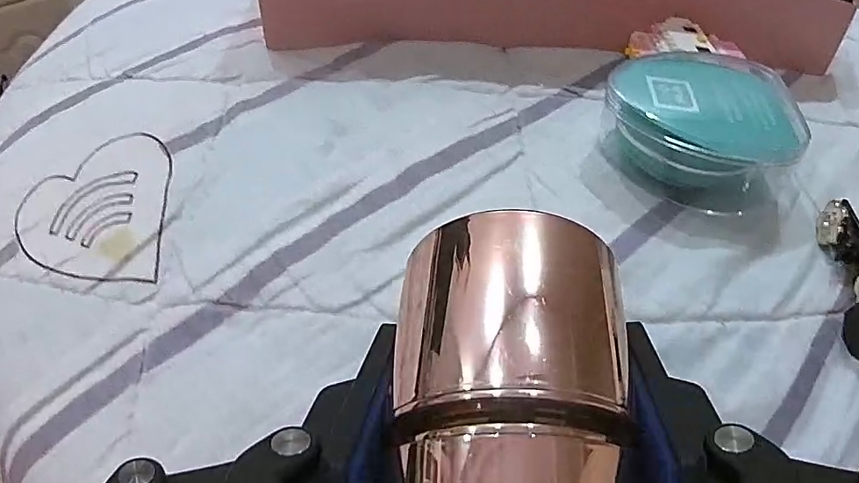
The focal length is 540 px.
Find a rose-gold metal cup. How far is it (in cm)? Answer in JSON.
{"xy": [511, 394], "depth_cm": 7.4}
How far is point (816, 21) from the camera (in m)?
0.229
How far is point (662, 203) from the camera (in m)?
0.171
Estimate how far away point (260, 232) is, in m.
0.143
